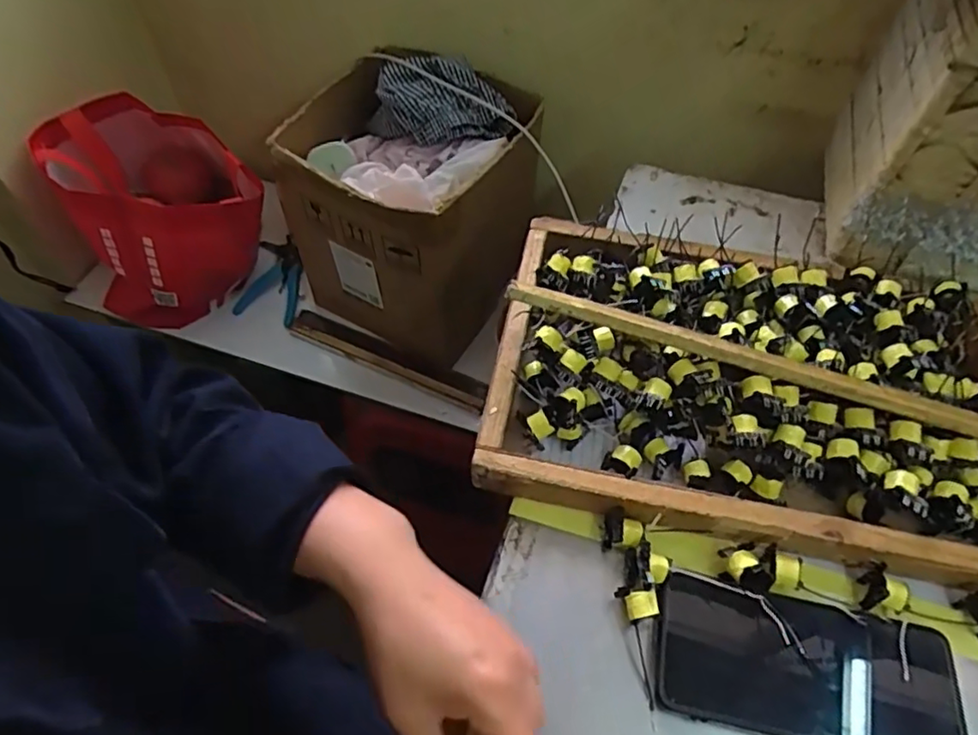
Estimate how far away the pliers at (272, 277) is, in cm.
85.2
